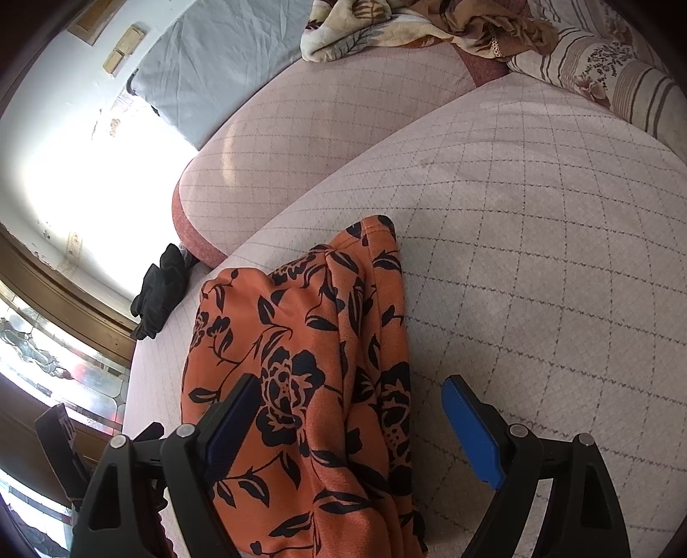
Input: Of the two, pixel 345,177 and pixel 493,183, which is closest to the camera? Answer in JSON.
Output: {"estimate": "pixel 493,183"}
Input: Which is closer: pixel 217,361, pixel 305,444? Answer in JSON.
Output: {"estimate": "pixel 305,444"}
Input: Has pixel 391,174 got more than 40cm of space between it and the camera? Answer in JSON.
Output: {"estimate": false}
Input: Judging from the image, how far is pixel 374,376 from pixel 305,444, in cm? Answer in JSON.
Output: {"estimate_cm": 5.3}
